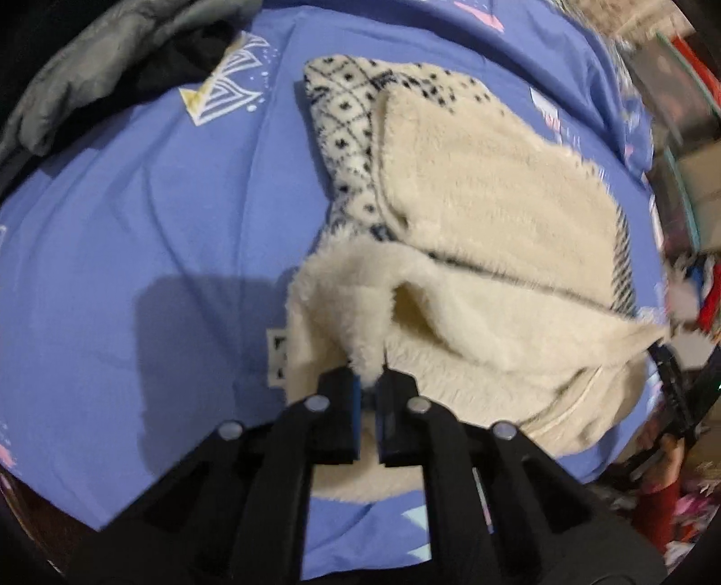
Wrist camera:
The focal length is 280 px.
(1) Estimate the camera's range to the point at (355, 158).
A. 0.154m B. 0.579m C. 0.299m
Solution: A
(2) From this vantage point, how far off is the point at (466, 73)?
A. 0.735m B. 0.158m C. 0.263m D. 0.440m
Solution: C
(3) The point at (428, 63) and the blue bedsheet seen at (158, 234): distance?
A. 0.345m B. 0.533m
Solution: A
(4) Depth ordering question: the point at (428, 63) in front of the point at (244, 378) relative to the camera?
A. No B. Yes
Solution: A
